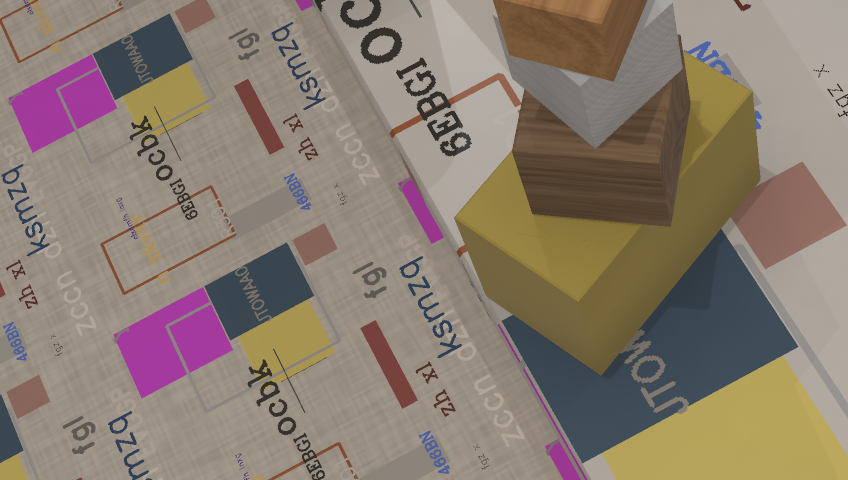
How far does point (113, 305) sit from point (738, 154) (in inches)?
34.69

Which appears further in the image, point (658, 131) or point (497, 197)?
point (497, 197)

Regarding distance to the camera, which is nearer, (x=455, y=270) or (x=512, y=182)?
(x=512, y=182)

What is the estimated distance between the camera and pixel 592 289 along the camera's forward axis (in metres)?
0.694

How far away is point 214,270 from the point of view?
5.018 feet

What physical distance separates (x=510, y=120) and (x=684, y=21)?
0.085m

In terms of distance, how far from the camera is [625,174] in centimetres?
66.2

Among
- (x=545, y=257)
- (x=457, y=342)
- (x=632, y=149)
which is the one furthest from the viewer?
(x=457, y=342)

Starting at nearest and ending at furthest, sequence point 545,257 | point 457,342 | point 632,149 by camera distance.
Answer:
point 632,149, point 545,257, point 457,342

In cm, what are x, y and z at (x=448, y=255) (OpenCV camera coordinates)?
(1.9, 1.2, 149.4)

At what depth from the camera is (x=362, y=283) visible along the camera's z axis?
4.915 ft

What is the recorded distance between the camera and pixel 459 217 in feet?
2.338

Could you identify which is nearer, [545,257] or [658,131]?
[658,131]

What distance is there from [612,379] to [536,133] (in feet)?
0.433

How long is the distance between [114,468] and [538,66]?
2.974ft

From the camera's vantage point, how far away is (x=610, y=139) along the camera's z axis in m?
0.656

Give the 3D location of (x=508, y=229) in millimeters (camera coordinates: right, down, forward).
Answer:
(31, -4, 707)

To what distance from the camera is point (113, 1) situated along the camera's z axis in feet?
5.467

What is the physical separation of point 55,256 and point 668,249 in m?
0.919

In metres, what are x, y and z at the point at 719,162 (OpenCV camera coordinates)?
(0.112, -0.029, 0.726)

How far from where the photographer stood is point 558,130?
66.2 cm

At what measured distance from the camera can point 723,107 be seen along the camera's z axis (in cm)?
71.1

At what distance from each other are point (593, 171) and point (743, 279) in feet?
0.402
